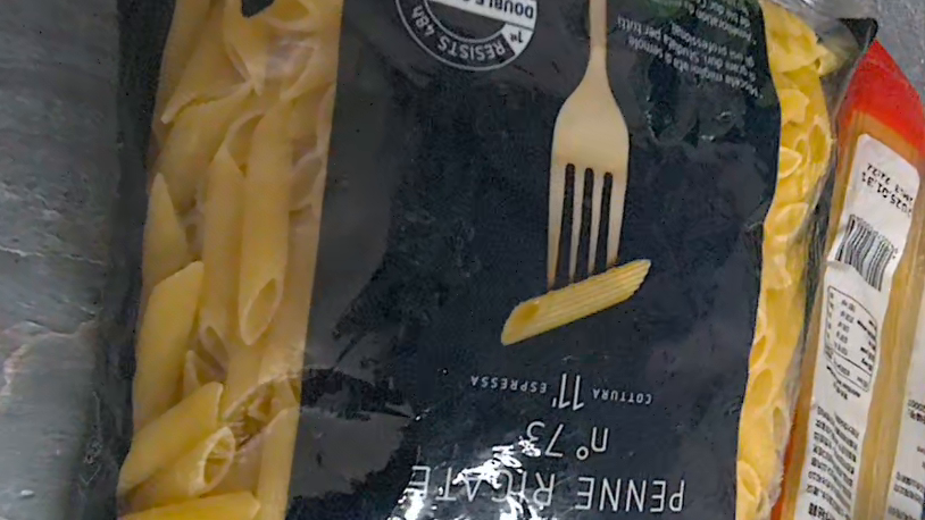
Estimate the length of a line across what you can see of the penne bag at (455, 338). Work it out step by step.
True size: about 17.4 cm
Opposite edges: (111, 312), (800, 366)
Size in pixels = sqrt((800 - 111)^2 + (366 - 312)^2) = 691 px
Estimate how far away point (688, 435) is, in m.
0.185
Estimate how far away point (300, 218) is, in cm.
15.4
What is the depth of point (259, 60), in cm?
15.3
